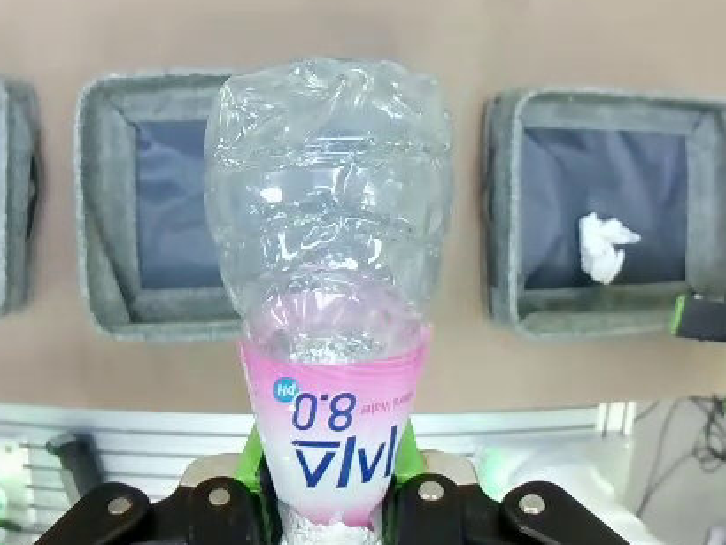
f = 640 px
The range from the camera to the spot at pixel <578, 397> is 0.66 m.
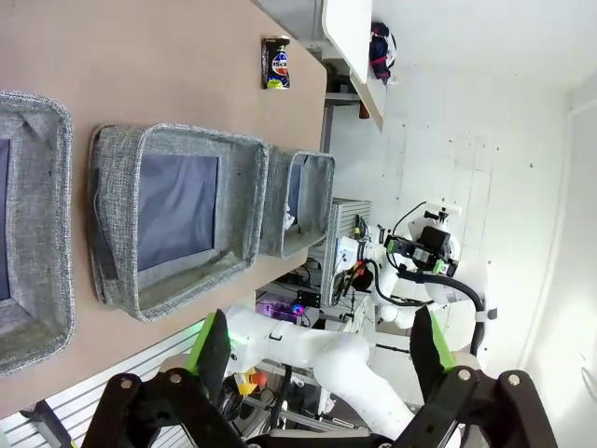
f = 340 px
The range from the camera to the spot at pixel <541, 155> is 2.73 m.
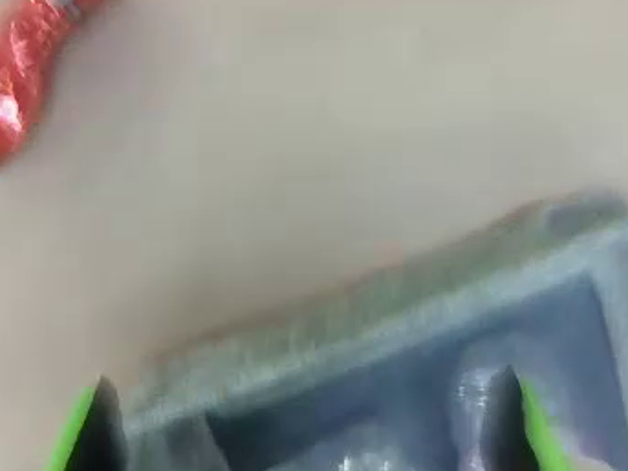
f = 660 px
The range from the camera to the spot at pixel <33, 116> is 0.32 m.
